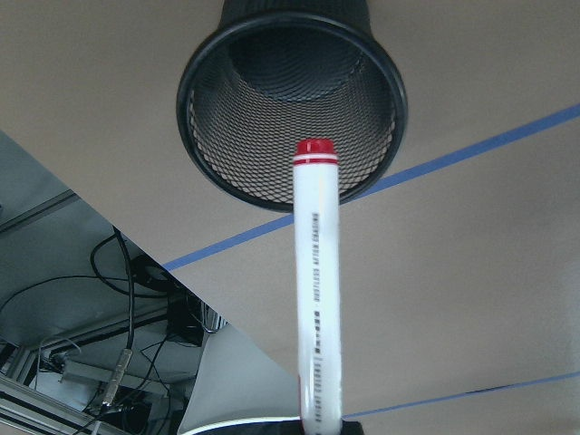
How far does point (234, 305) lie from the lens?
17.11 inches

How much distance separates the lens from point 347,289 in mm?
417

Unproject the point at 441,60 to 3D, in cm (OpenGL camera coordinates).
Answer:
(9.2, 9.6, -25.4)

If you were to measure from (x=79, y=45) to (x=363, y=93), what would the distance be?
17.3 cm

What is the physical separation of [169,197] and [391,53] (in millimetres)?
197

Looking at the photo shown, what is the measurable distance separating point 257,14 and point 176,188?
204mm

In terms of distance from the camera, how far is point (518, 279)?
0.401 m

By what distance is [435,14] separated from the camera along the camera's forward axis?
9.28 inches

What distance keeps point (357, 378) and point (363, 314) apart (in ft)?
0.510

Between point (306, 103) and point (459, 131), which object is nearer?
point (306, 103)

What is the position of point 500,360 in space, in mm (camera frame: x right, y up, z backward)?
(258, -173, -515)

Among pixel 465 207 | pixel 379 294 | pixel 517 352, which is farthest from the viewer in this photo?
pixel 517 352

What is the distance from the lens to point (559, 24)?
0.238 meters

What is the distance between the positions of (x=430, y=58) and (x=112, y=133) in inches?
8.50

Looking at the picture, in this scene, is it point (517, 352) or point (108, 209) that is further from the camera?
point (517, 352)

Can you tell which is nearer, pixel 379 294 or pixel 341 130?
pixel 341 130

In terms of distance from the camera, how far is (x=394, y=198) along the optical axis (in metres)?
0.333

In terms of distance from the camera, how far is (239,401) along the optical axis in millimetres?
852

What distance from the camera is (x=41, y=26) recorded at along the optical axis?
9.63 inches

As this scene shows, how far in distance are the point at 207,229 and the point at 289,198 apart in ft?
0.543

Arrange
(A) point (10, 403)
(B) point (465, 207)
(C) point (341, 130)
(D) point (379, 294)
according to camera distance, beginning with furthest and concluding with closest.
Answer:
(A) point (10, 403) > (D) point (379, 294) > (B) point (465, 207) > (C) point (341, 130)

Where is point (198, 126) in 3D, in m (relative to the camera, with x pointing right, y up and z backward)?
(-0.041, 0.042, -0.190)

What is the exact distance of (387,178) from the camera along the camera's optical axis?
319 mm
